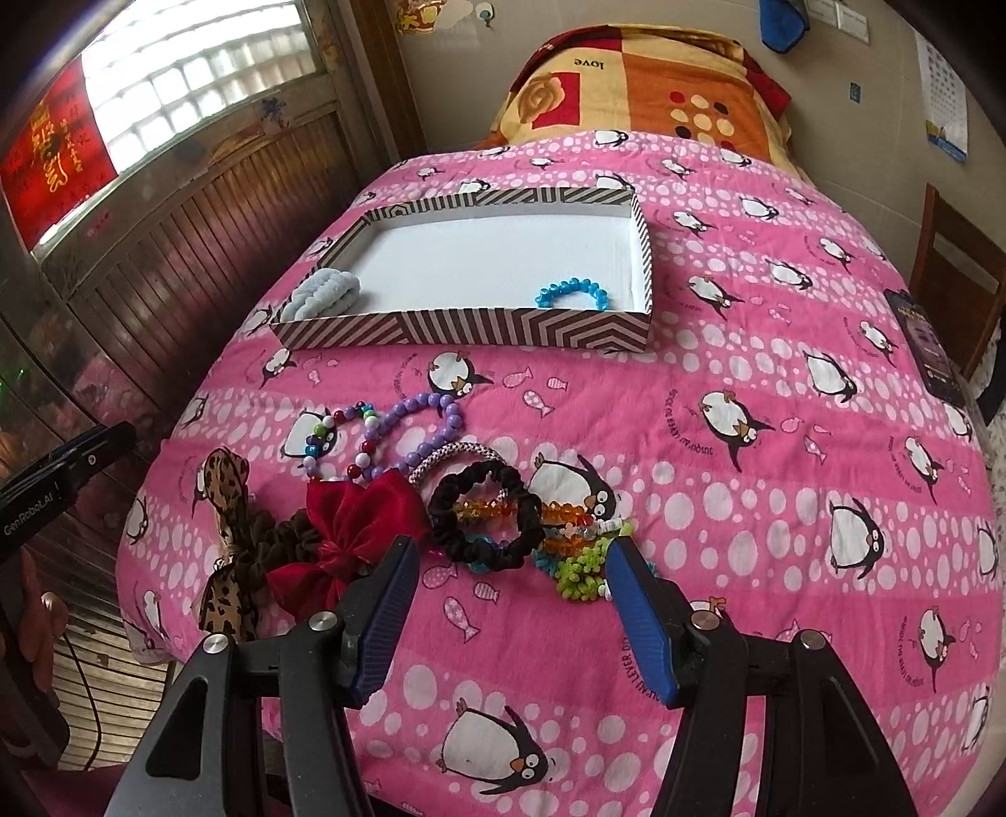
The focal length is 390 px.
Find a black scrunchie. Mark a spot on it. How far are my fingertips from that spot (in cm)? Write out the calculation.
Where the fingertips would meet: pixel (509, 552), depth ≈ 12.9 cm
Black scrunchie: pixel (448, 537), depth ≈ 18.6 cm
Ahead = object depth − fingertip depth = 18.6 − 12.9 = 5.7 cm
Right of the fingertips ≈ -2.9 cm
Down from the fingertips ≈ 0.9 cm
Straight-line distance = √(ahead² + right² + down²) = √(5.7² + (-2.9)² + 0.9²) = 6.5 cm
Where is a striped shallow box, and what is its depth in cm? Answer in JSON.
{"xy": [473, 327], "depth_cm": 26.5}
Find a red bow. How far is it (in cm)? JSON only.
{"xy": [358, 523], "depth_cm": 20.0}
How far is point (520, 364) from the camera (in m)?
0.266
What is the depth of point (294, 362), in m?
0.317
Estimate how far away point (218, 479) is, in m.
0.202
